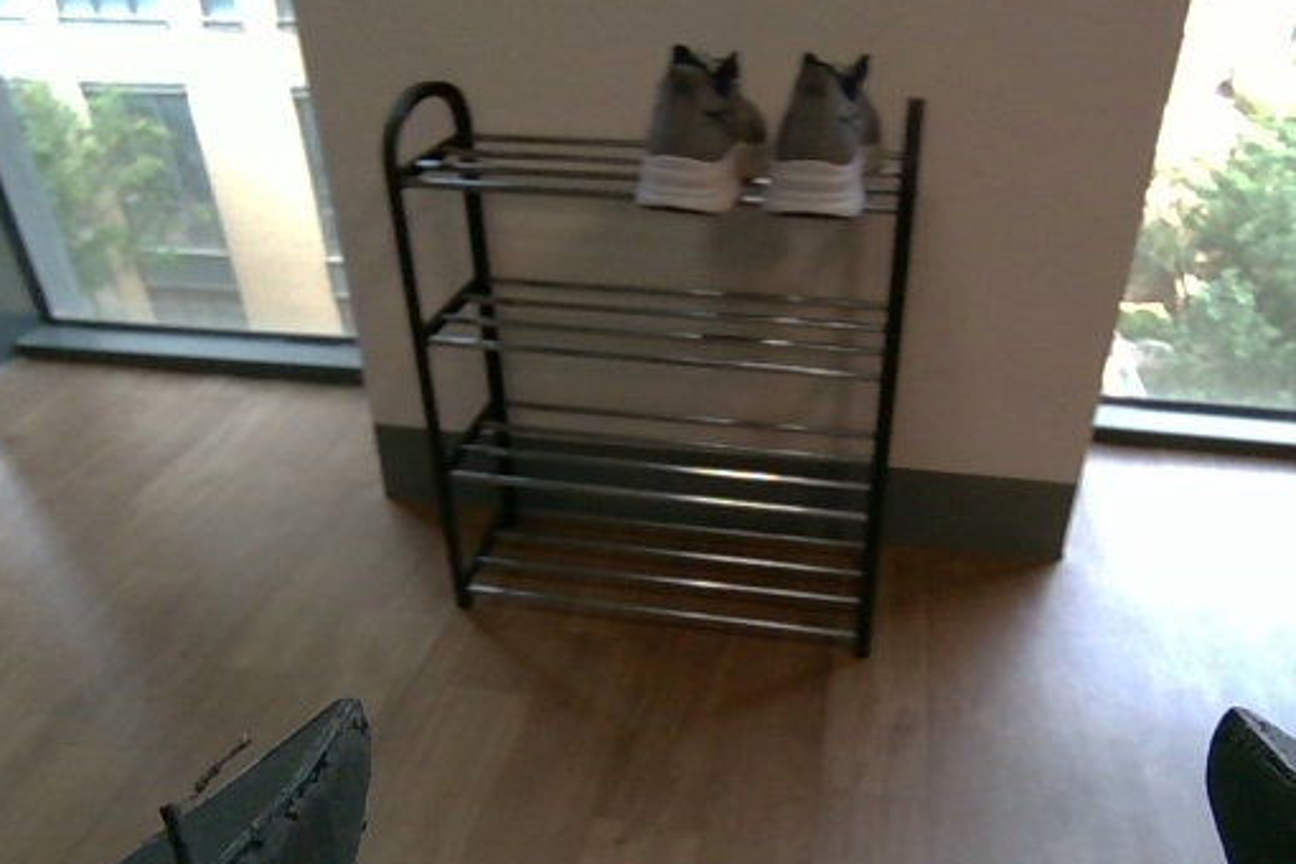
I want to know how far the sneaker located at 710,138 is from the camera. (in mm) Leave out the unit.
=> 926
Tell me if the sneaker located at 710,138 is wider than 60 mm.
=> yes
